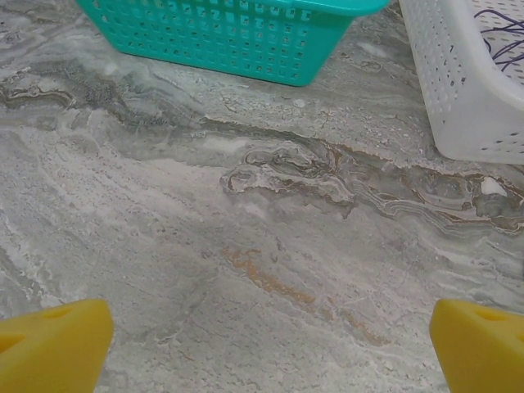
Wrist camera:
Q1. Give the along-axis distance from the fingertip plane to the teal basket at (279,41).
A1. It's 200 millimeters.

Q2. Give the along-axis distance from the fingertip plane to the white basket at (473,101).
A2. It's 146 millimeters.

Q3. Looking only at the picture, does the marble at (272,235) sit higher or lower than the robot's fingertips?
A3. In the picture, the marble at (272,235) appears higher than the robot's fingertips.

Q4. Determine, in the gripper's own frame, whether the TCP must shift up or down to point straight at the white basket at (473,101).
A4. It's up.

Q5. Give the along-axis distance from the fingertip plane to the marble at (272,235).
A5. It's 130 millimeters.

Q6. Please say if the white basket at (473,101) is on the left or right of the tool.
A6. The white basket at (473,101)? right.

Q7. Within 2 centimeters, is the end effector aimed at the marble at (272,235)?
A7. no

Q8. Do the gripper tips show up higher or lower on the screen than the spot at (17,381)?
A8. The gripper tips are higher in the picture.

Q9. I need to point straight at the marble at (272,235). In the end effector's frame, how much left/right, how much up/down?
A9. It's 2 millimeters right and 54 millimeters down.

